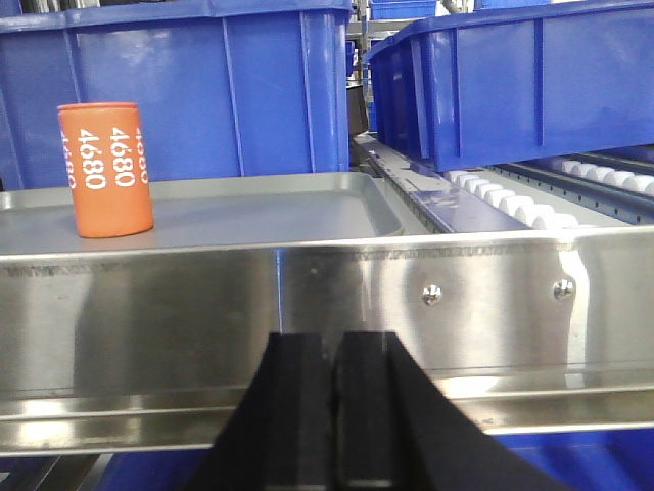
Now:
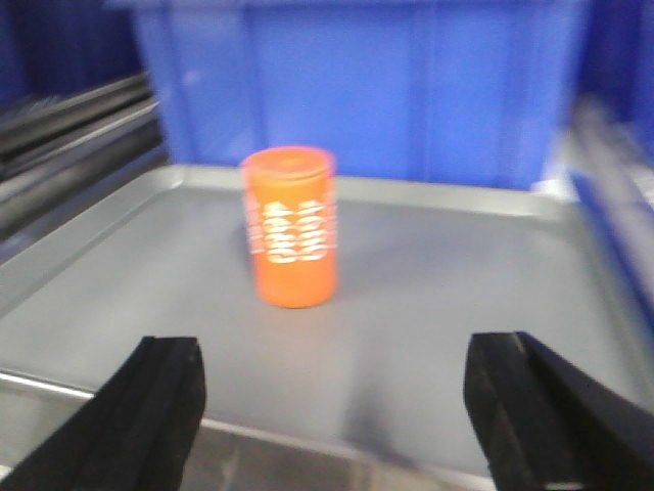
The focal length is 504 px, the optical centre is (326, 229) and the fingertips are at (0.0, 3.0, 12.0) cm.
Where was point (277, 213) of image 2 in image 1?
[85, 139]
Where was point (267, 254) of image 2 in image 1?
[80, 184]
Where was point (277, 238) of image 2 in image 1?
[86, 165]
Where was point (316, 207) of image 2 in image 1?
[122, 135]
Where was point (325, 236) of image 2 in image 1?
[132, 165]
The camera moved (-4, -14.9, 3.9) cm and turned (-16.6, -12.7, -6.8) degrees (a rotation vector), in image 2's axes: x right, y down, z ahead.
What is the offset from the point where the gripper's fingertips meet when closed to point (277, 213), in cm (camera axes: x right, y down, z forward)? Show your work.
Match in image 1: (85, 139)
Lens distortion: small
Corrected for the turn = (85, 139) rotated by (16.6, 12.7, 6.8) degrees = (215, -34)
Parallax in y = -34 - 213 = -247 px
Pixels from centre = -34 - 229 = -263 px
Depth = (focal length × move down - pixels from centre × move ahead) / parallax = (504 × (-14.9) - (-263) × 3.9) / (-247) = (-7509.6 - (-1025.7)) / (-247) = -6483.9 / (-247) = 26.3 cm
Right of the camera = (x - centre x) × depth / focal length = (277 - 326) × 26.3 / 504 = -2.6 cm
Down from the camera = (y - centre y) × depth / focal length = (213 - 229) × 26.3 / 504 = -0.8 cm
From the fingertips = (right, down, depth) - fingertips = (-2.6, -0.8, 26.3) - (0.0, 3.0, 12.0) = (-2.6, -3.8, 14.3) cm
If I closed now, would that point be between the fingertips? no
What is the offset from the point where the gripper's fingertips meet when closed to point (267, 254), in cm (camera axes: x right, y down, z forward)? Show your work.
Match in image 1: (80, 184)
Lens distortion: small
Corrected for the turn = (80, 184) rotated by (16.6, 12.7, 6.8) degrees = (210, 15)
Parallax in y = 15 - 254 = -239 px
Pixels from centre = 15 - 229 = -214 px
Depth = (focal length × move down - pixels from centre × move ahead) / parallax = (504 × (-14.9) - (-214) × 3.9) / (-239) = (-7509.6 - (-834.6)) / (-239) = -6675 / (-239) = 27.9 cm
Right of the camera = (x - centre x) × depth / focal length = (267 - 326) × 27.9 / 504 = -3.3 cm
Down from the camera = (y - centre y) × depth / focal length = (254 - 229) × 27.9 / 504 = 1.4 cm
From the fingertips = (right, down, depth) - fingertips = (-3.3, 1.4, 27.9) - (0.0, 3.0, 12.0) = (-3.3, -1.6, 15.9) cm
If I closed now, would that point be between the fingertips? no
